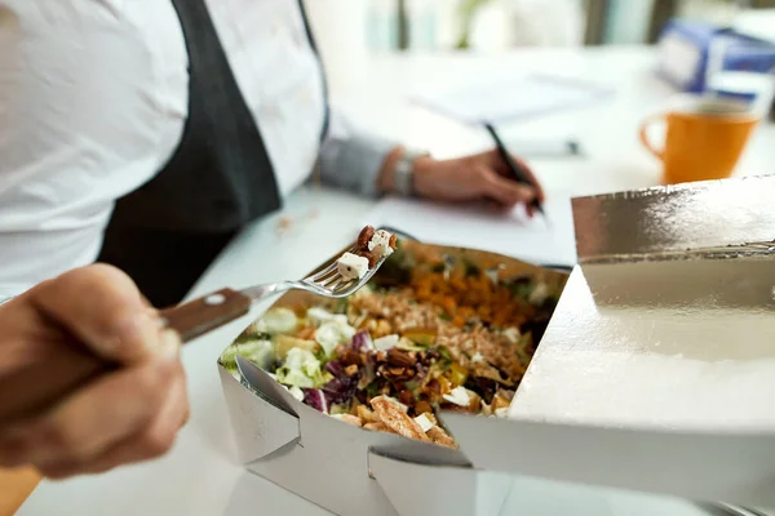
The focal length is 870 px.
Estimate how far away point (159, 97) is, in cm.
68.9
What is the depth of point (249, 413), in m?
0.567
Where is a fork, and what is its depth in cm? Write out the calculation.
Location: (244, 298)
Edge pixels: (164, 321), (381, 265)
Size in the image = sqrt((381 - 164)^2 + (321 - 265)^2) = 224 px
Physical size ≈ 12.7 cm
Distance from the camera = focal length * physical size / size in the image = 870 * 12.7 / 224 = 49.3 cm
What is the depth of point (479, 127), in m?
1.093
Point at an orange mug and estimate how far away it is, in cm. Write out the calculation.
Location: (702, 139)
Edge pixels: (656, 156), (758, 118)
Size in the image = sqrt((758 - 656)^2 + (156 - 118)^2) = 109 px
Physical size ≈ 10.7 cm
Distance from the camera = focal length * physical size / size in the image = 870 * 10.7 / 109 = 85.4 cm
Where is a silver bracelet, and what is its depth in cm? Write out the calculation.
Location: (406, 172)
Edge pixels: (399, 194), (412, 150)
Size in the image = sqrt((412 - 399)^2 + (194 - 150)^2) = 46 px
Physical size ≈ 4.7 cm
Distance from the camera = focal length * physical size / size in the image = 870 * 4.7 / 46 = 88.9 cm
